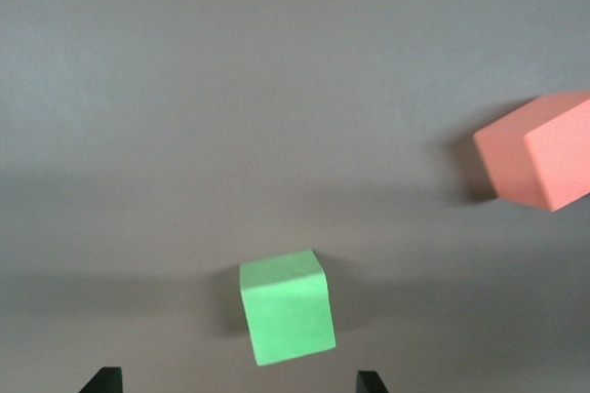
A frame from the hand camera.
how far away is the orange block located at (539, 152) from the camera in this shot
Roughly 0.251 meters from the viewpoint.
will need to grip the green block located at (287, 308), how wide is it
Maybe 0.061 meters.
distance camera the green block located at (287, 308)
0.281 meters.
